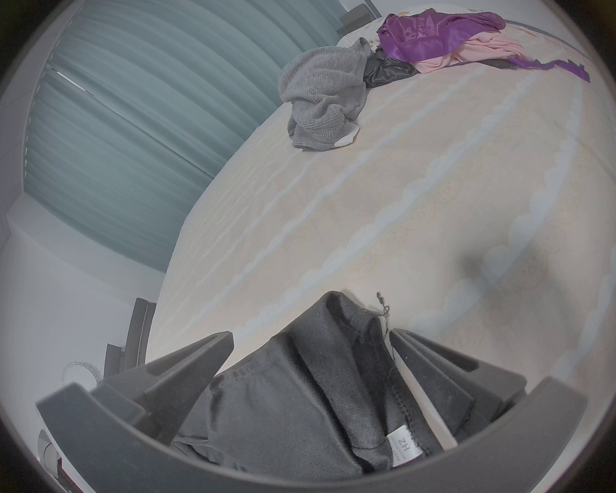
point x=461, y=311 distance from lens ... 7.0 cm.
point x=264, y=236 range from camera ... 22.6 cm.
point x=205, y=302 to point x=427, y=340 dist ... 31.8 cm.
